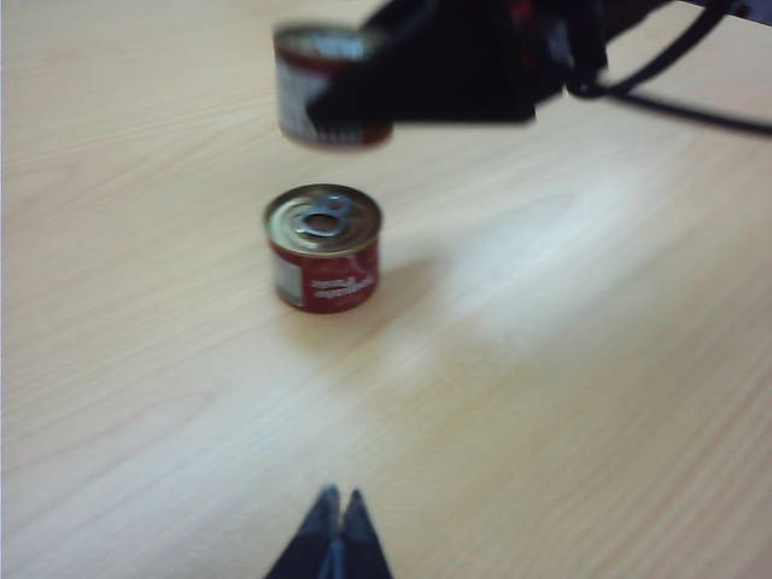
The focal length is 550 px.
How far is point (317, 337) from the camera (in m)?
0.248
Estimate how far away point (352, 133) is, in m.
0.229
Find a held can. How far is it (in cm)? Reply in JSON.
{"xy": [294, 94], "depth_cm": 22.6}
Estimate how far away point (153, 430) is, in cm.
21.1
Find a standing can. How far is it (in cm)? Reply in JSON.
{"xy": [323, 252], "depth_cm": 23.5}
